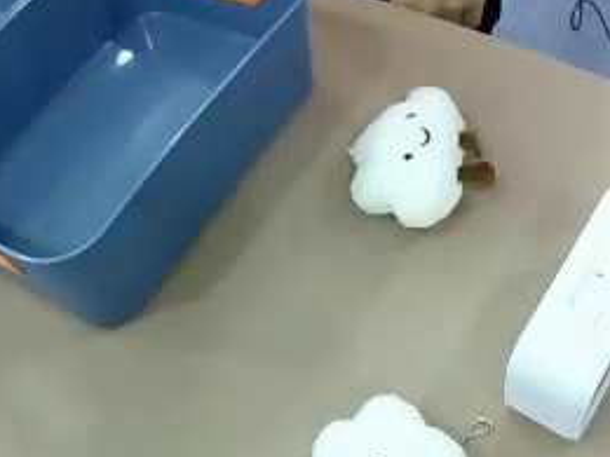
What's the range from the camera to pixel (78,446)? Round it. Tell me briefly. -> Pixel (78,446) lies at roughly 0.49 m from the camera.
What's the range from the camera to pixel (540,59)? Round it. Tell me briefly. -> Pixel (540,59) lies at roughly 0.63 m from the camera.
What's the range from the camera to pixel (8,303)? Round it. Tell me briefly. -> Pixel (8,303) lies at roughly 0.56 m from the camera.
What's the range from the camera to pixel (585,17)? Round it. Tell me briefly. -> Pixel (585,17) lies at roughly 1.93 m from the camera.
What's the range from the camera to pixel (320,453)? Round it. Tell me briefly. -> Pixel (320,453) lies at roughly 0.44 m from the camera.
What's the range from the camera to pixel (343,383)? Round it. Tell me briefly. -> Pixel (343,383) lies at roughly 0.50 m from the camera.
